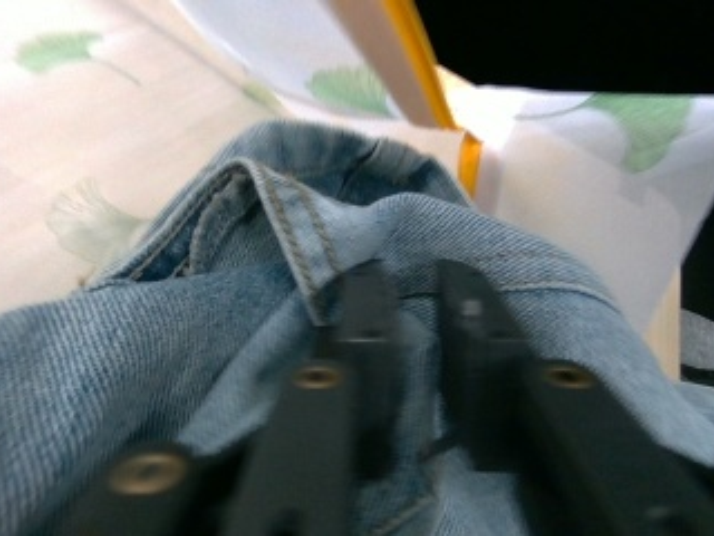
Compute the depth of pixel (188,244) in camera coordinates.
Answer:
4.2 in.
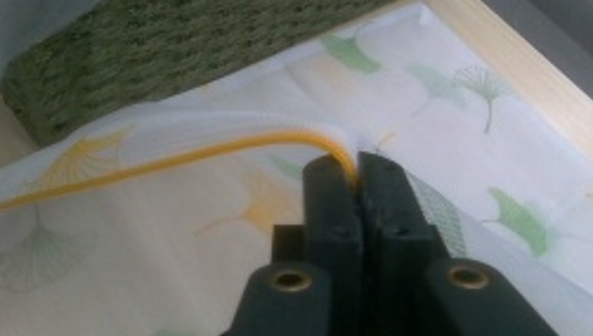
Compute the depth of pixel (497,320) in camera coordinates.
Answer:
2.4 in.
